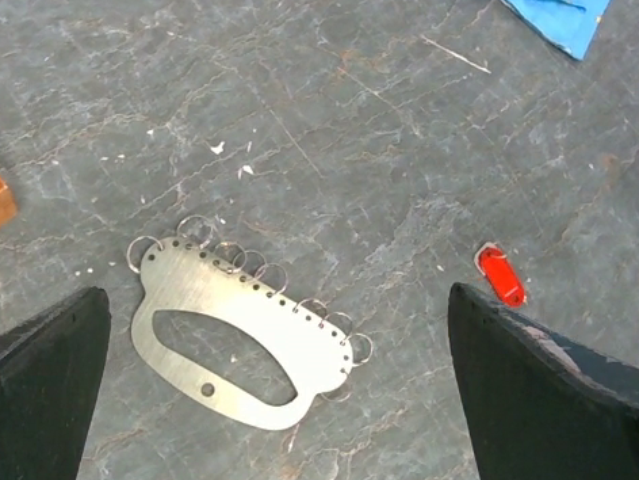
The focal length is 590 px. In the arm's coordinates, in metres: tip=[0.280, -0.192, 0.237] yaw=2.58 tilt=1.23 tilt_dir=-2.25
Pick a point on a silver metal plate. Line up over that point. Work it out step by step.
Silver metal plate: pixel (192, 284)
Going straight down, the gripper lands at: (168, 371)
Error right in the image ≈ 0.011 m
Error up in the image ≈ 0.053 m
Image right, in the arm's axes = (cos(yaw), sin(yaw)) = (cos(2.58), sin(2.58)) = (-0.846, 0.533)
Image up, in the arm's axes = (-sin(yaw), cos(yaw)) = (-0.533, -0.846)
Move = error right * image right + error up * image up = 0.011 * (-0.846, 0.533) + 0.053 * (-0.533, -0.846) = (-0.038, -0.039) m
New position = tip + move = (0.280, -0.192) + (-0.038, -0.039) = (0.242, -0.231) m
Length of the move = sqrt((-0.038)^2 + (-0.039)^2) = 0.054 m
Lined up already (within 0.02 m)? 0.054 >= 0.02, so no
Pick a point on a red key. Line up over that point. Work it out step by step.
Red key: pixel (492, 263)
Going straight down, the gripper lands at: (168, 371)
Error right in the image ≈ 0.238 m
Error up in the image ≈ 0.082 m
Image right, in the arm's axes = (cos(yaw), sin(yaw)) = (cos(2.58), sin(2.58)) = (-0.846, 0.533)
Image up, in the arm's axes = (-sin(yaw), cos(yaw)) = (-0.533, -0.846)
Move = error right * image right + error up * image up = 0.238 * (-0.846, 0.533) + 0.082 * (-0.533, -0.846) = (-0.245, 0.057) m
New position = tip + move = (0.280, -0.192) + (-0.245, 0.057) = (0.035, -0.135) m
Length of the move = sqrt((-0.245)^2 + 0.057^2) = 0.252 m
Lined up already (within 0.02 m)? 0.252 >= 0.02, so no
